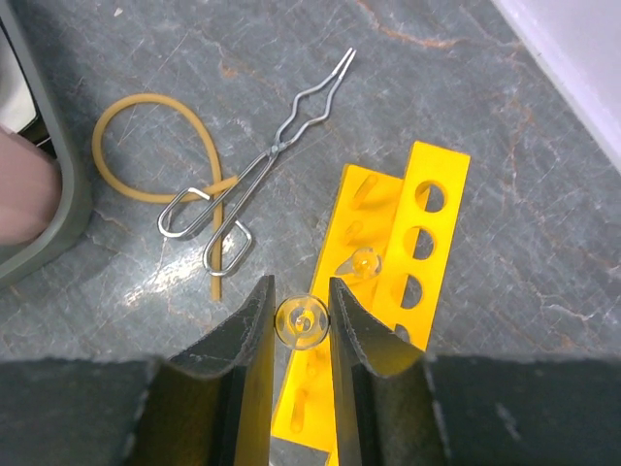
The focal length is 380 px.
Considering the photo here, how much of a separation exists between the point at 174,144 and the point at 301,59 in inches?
5.67

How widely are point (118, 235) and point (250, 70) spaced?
194 mm

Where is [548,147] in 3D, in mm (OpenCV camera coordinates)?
(224, -81, 351)

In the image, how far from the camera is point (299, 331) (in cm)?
12.8

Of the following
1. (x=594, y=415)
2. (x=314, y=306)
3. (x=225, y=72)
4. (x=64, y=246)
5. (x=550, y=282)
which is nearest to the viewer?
(x=594, y=415)

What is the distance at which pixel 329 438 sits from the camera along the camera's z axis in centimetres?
29.2

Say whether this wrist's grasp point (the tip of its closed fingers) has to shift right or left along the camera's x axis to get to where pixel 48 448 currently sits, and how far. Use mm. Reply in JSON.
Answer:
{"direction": "left", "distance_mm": 18}

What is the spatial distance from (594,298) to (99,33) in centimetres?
51.7

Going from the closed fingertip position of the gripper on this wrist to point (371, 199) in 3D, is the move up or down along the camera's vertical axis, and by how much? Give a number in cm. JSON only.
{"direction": "up", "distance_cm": 5.0}

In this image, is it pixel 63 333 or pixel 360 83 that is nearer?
pixel 63 333

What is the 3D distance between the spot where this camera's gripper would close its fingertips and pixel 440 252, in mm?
125

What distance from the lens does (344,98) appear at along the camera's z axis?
13.98 inches

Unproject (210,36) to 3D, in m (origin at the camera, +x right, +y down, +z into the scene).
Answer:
(-0.095, -0.190, 0.363)

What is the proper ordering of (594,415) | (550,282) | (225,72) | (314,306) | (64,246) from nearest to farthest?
(594,415), (314,306), (64,246), (550,282), (225,72)

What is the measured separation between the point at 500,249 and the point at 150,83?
1.163 ft

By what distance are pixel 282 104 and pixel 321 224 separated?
11.9 centimetres

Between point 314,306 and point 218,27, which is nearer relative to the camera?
point 314,306

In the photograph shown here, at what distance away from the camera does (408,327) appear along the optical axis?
0.765ft

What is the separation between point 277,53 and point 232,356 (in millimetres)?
347

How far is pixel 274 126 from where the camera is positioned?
349 mm

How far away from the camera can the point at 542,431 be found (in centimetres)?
3.0

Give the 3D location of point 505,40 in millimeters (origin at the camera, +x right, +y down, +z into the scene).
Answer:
(193, -190, 369)

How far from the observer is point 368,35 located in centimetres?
36.7

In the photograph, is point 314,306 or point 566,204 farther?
point 566,204

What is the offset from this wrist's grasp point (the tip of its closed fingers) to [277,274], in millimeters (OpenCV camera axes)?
(-25, 14, 178)

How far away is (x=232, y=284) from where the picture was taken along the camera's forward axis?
325 millimetres

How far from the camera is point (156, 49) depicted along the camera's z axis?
14.16 inches
